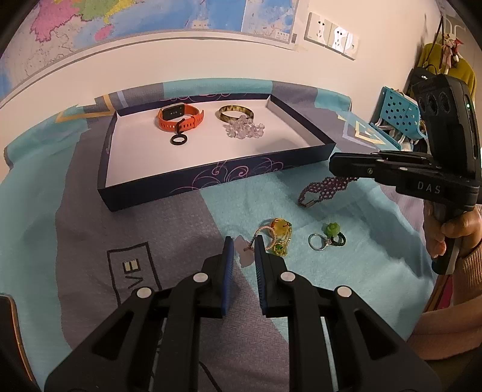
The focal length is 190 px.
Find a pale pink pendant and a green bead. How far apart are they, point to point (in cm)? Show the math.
Pale pink pendant: at (245, 255), depth ≈ 14.5 cm
Green bead: at (333, 229), depth ≈ 16.6 cm
Gap across the image ≈ 8.8 cm
Depth gap = 16.6 − 14.5 = 2.1 cm
Straight-line distance = √(gap across the image² + depth gap²) = √(8.8² + 2.1²) = 9.0 cm
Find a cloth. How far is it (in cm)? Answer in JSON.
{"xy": [151, 217], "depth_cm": 15.3}
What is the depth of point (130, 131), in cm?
23.5
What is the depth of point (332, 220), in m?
0.183
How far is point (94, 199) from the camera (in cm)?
15.1
